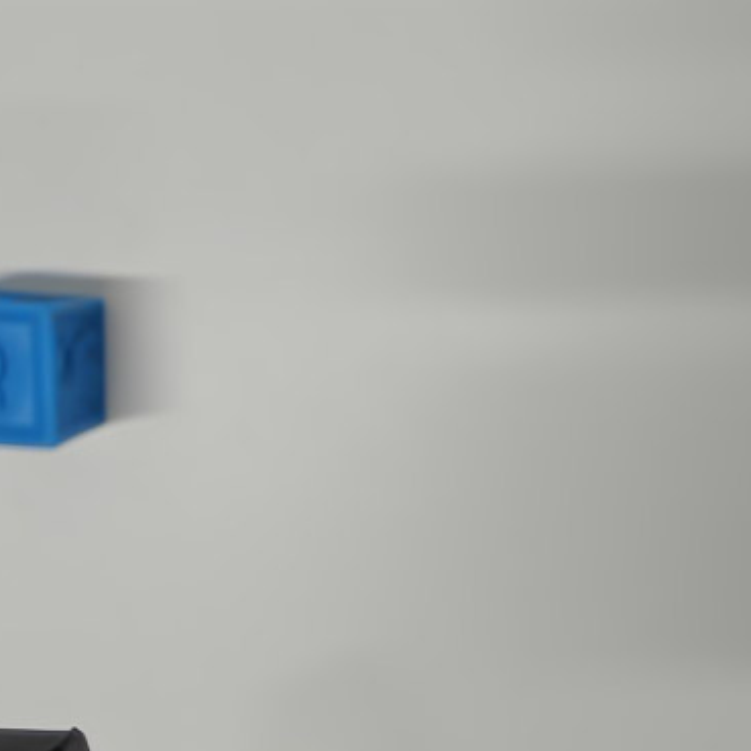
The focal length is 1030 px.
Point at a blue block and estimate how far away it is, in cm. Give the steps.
Position in the image: (3, 365)
Edges: (4, 294), (4, 442)
Apparent size = 442 − 294 = 148 px
Real size ≈ 5.4 cm
Depth = focal length × real size / apparent size = 1030 × 5.4 / 148 = 37.6 cm
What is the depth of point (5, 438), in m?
0.383
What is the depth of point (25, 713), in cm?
46.0
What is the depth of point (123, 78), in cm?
40.4
